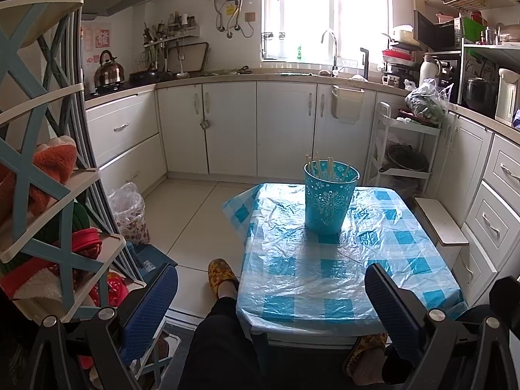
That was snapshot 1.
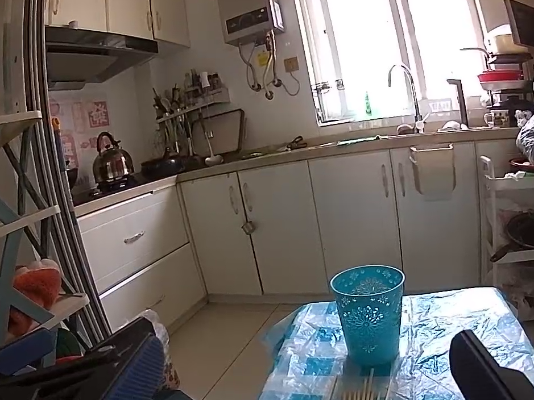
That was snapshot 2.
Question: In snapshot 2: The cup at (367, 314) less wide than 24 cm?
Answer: Yep.

